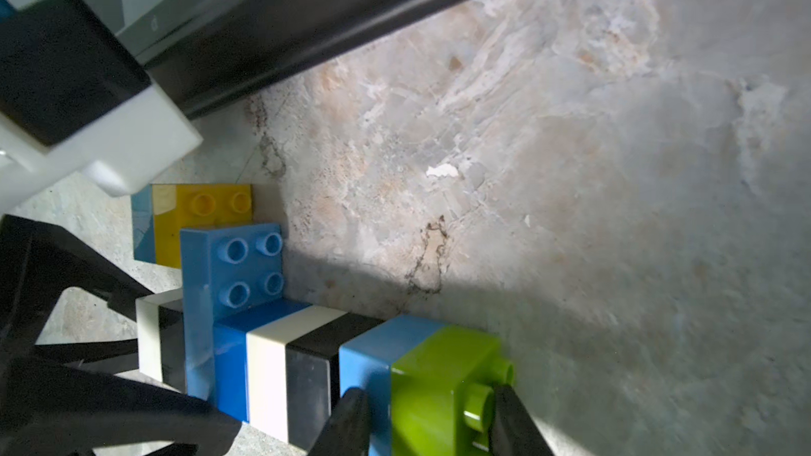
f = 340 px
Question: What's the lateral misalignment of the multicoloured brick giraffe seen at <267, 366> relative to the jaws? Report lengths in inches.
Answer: 2.0 inches to the left, approximately.

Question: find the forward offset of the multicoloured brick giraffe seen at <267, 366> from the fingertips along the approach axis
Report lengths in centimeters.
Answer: Around 1.4 centimeters forward.

